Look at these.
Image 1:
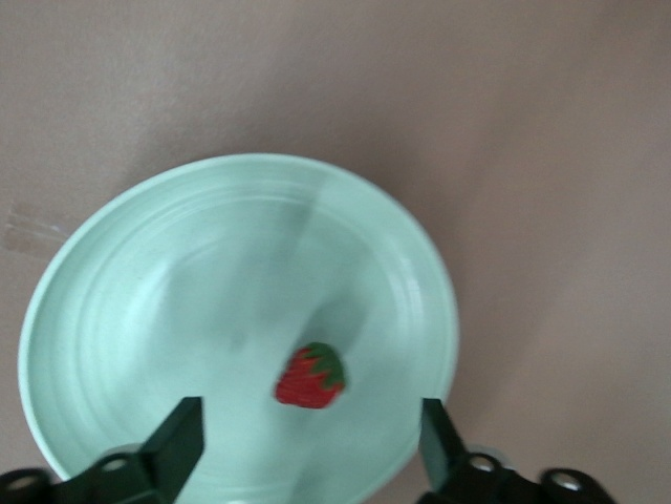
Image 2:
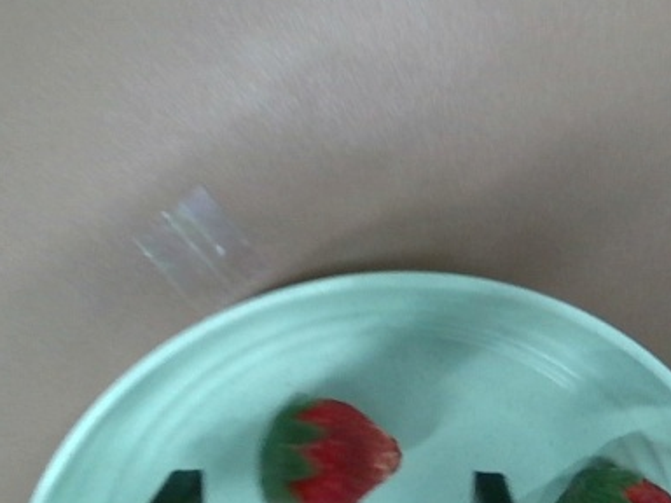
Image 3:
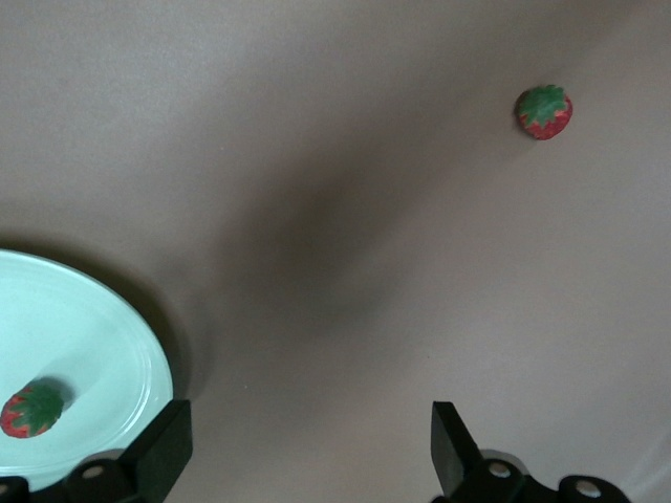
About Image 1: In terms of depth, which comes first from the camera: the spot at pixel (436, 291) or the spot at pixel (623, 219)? That's the spot at pixel (436, 291).
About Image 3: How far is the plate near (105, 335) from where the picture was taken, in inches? The camera is 10.2 in from the plate near (105, 335).
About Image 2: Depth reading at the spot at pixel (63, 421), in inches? Approximately 7.7 in.
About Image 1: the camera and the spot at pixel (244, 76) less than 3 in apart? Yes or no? No
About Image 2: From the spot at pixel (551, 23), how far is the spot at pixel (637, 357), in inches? About 3.5 in.
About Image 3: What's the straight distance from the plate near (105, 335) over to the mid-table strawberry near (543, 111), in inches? I'd say 12.6 in.
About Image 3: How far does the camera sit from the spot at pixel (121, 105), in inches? 8.9 in or so.
